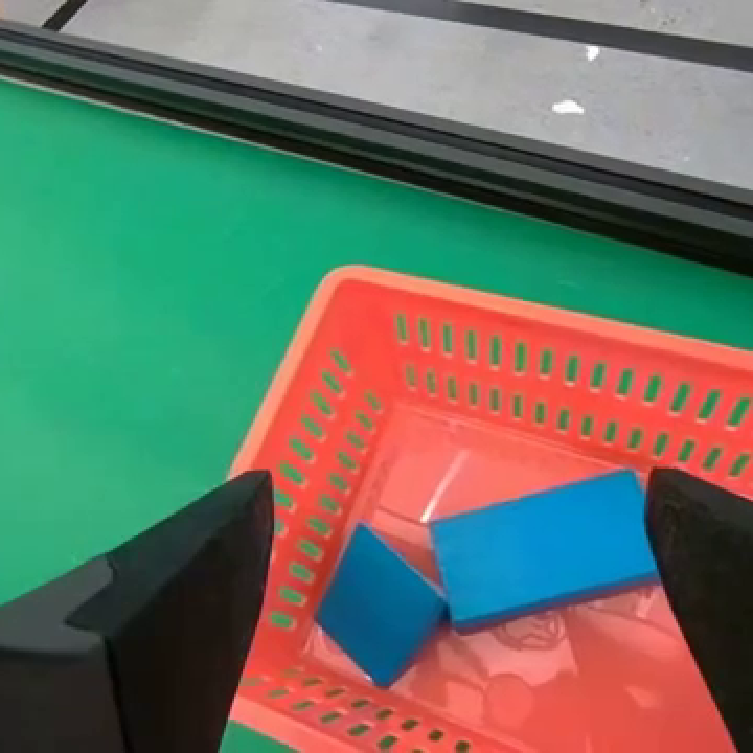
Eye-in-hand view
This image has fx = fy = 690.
(1) Could you estimate how far the red bin at pixel (641, 398) is from the camera?
a: 11.1 inches
b: 2.6 inches
c: 4.2 inches
d: 6.8 inches
Solution: d
(2) How far laterally do the gripper fingers have to travel to be aligned with the red bin at pixel (641, 398)?
a: left: 2.1 inches
b: right: 2.1 inches
Solution: b
